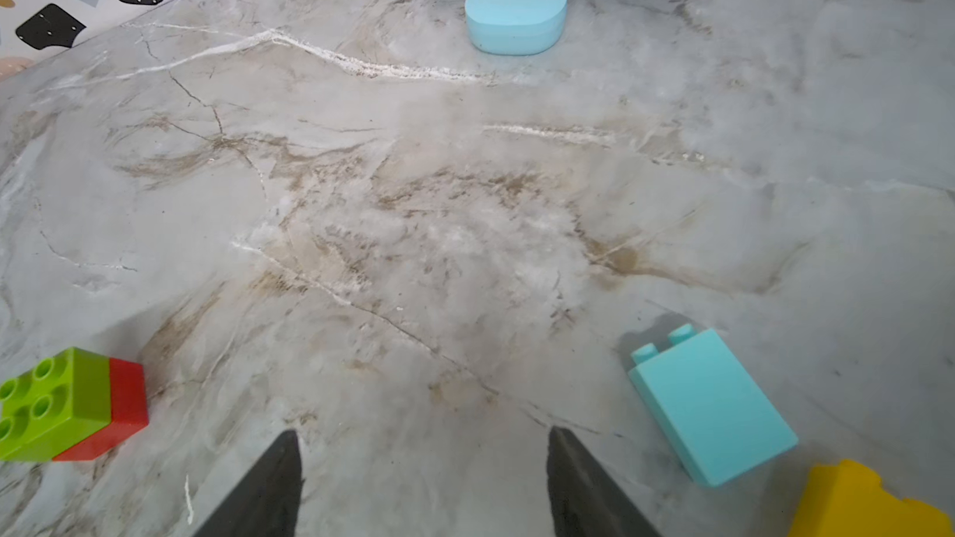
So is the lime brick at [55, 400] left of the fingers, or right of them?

Left.

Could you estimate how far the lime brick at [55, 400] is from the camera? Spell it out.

One hundred sixty-two millimetres.

